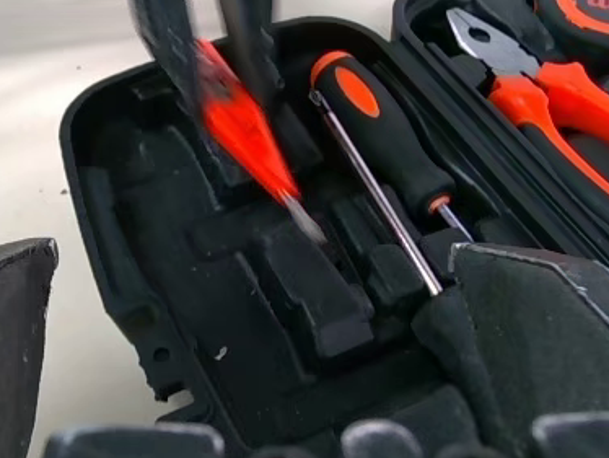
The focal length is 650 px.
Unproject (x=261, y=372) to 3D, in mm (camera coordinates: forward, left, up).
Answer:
(206, 14, -46)

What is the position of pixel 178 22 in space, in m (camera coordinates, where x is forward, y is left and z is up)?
(0.200, 0.039, 0.065)

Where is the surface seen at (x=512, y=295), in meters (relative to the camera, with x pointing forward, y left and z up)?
(0.089, -0.027, -0.009)

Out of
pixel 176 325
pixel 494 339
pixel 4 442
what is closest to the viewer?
pixel 4 442

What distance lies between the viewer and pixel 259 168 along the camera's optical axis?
0.734ft

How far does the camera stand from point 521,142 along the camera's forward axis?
9.61 inches

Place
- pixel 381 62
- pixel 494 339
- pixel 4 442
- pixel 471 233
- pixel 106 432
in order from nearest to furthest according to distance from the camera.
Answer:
1. pixel 106 432
2. pixel 4 442
3. pixel 494 339
4. pixel 471 233
5. pixel 381 62

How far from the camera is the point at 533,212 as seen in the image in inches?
8.96

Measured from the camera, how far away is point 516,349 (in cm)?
8.9

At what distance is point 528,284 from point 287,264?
131 mm

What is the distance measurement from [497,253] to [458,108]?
0.174 meters

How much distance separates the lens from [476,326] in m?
0.101

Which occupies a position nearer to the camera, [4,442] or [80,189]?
[4,442]

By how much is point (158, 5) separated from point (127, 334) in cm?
10.1

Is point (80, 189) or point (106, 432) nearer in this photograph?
point (106, 432)

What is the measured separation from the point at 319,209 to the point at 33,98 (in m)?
0.136

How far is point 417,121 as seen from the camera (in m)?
0.257

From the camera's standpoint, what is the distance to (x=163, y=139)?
26.0cm

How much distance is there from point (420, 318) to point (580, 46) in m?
0.152

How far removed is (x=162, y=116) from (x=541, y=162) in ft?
0.472

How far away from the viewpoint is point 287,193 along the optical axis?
0.735 feet

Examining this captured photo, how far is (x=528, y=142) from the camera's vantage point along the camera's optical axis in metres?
0.244
